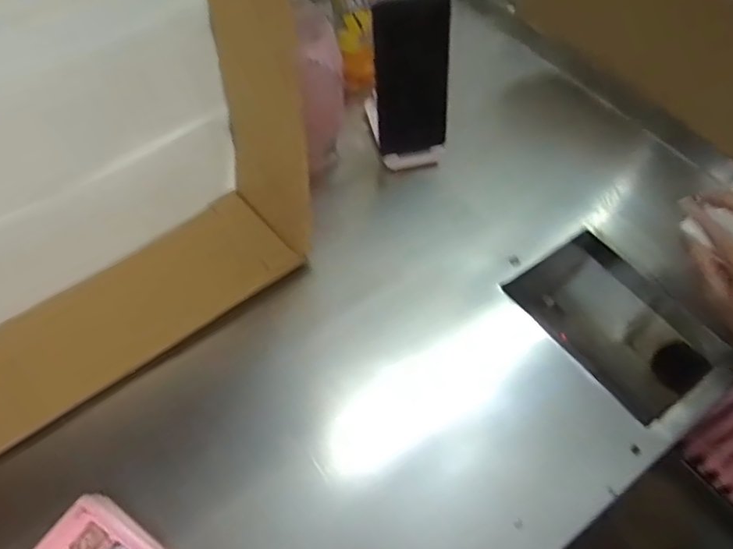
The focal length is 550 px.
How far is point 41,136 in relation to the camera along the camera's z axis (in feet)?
1.468

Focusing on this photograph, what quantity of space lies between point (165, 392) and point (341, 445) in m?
0.171

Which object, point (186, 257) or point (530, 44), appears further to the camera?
point (530, 44)

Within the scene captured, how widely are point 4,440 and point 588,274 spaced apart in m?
0.620

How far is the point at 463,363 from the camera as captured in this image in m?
0.512

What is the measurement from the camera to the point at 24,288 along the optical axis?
0.455m

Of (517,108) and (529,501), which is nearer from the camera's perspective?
(529,501)

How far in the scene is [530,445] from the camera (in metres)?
0.485

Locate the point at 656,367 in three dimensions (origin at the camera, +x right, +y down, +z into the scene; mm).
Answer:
(331, 106, 632)

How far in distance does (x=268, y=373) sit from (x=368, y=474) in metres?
0.134

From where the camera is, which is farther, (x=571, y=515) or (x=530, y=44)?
(x=530, y=44)

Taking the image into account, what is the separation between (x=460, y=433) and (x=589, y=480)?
0.372 feet

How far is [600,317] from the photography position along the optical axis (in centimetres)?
66.8

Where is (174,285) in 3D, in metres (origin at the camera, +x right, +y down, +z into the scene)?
(-0.175, 0.010, 0.504)

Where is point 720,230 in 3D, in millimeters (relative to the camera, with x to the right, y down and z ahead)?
(303, -38, 472)

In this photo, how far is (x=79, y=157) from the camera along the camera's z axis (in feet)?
1.521

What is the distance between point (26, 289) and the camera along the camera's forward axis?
1.496 ft

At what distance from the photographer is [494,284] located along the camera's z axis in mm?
538

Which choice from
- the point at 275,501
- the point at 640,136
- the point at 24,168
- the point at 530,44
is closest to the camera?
the point at 24,168

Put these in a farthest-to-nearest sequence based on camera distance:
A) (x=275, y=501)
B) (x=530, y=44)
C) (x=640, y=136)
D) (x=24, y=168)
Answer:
1. (x=530, y=44)
2. (x=640, y=136)
3. (x=275, y=501)
4. (x=24, y=168)

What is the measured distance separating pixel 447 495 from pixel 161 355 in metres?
0.291

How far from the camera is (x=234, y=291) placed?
0.516 meters

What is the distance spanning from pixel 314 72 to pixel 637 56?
452mm
